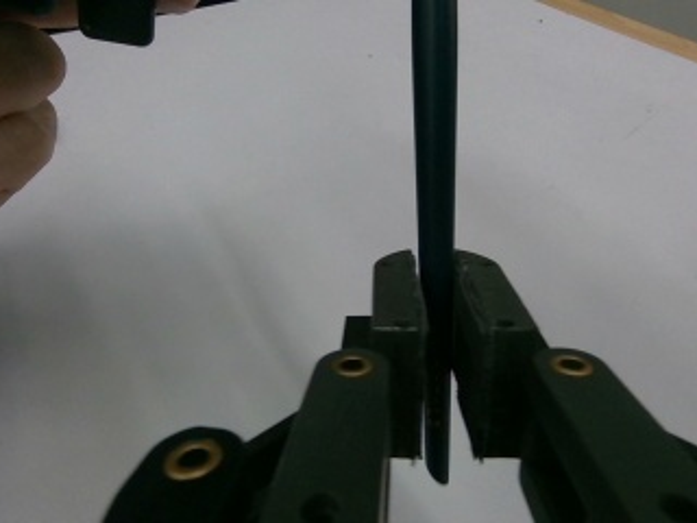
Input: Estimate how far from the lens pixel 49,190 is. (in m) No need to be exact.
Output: 0.27m
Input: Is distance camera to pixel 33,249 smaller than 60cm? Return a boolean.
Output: true
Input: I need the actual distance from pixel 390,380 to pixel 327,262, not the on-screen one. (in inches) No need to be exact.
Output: 6in
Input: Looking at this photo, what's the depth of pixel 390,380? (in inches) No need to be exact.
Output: 3in
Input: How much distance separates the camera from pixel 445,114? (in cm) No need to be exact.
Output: 7cm
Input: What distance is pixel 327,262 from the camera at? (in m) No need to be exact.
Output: 0.22m
